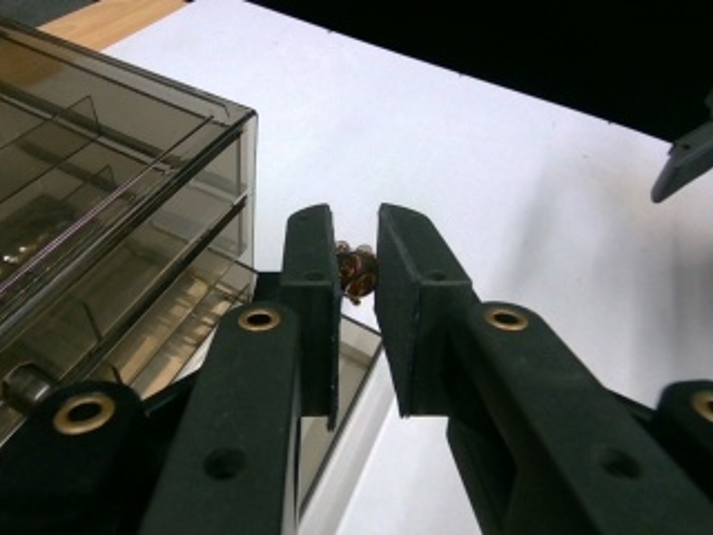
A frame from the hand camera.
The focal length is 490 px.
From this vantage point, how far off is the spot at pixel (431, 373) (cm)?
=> It's roughly 8.4 centimetres from the lens.
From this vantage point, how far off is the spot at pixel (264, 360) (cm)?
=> It's roughly 6.6 centimetres from the lens.
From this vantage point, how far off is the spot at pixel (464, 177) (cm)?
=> It's roughly 32.9 centimetres from the lens.
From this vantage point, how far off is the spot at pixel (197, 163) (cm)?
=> It's roughly 13.8 centimetres from the lens.
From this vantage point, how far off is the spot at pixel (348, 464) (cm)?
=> It's roughly 19.4 centimetres from the lens.
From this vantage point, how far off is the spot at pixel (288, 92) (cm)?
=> It's roughly 36.2 centimetres from the lens.
